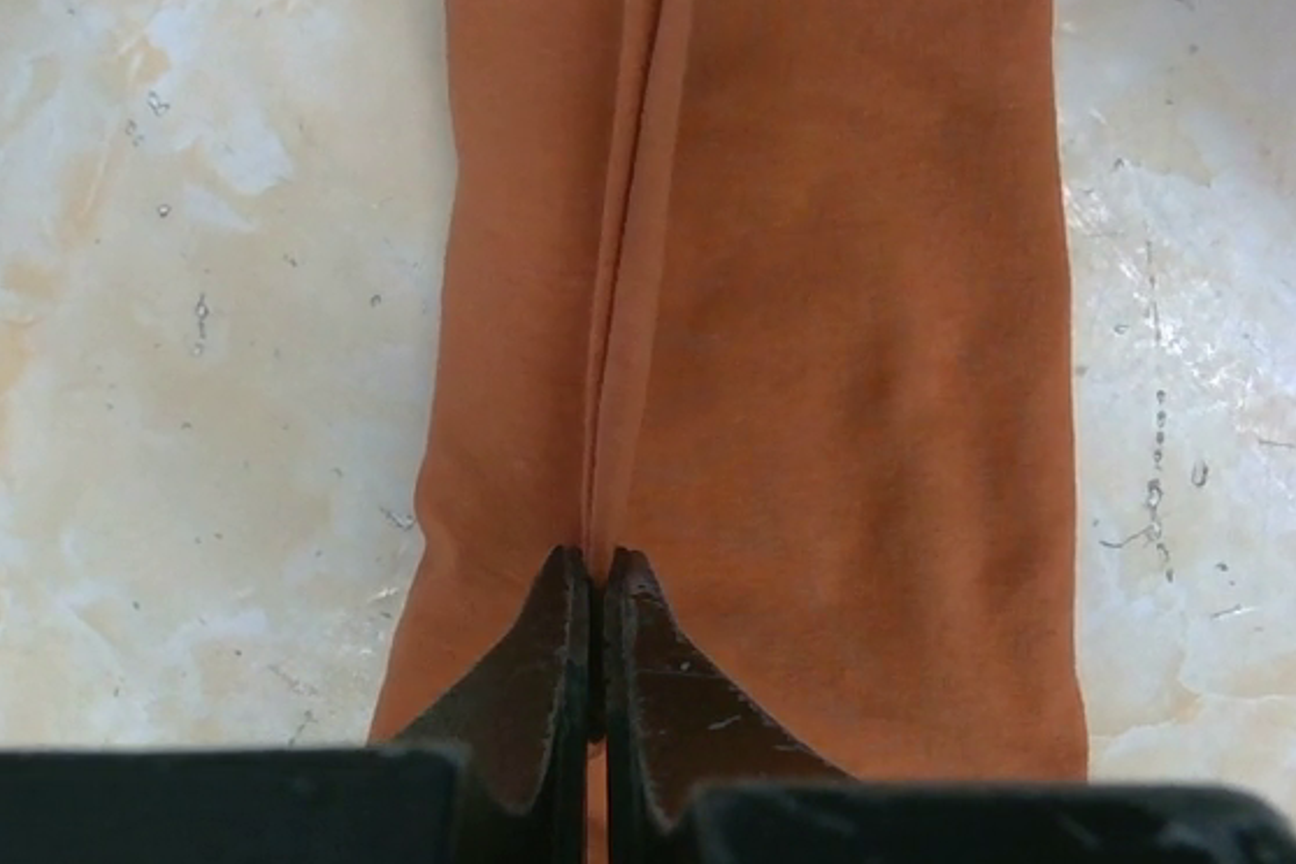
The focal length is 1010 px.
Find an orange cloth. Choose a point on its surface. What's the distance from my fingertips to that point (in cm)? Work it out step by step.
Where the fingertips would meet: at (601, 577), depth ~ 14.9 cm
Orange cloth: at (753, 375), depth ~ 17.4 cm
Ahead = object depth - fingertip depth = 17.4 - 14.9 = 2.5 cm
Right of the fingertips ~ 2.6 cm
Down from the fingertips ~ -3.2 cm
Total distance = sqrt(ahead**2 + right**2 + down**2) = sqrt(2.5**2 + 2.6**2 + (-3.2)**2) = 4.8 cm
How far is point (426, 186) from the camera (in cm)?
17.8
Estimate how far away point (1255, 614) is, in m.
0.169
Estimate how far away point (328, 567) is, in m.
0.188
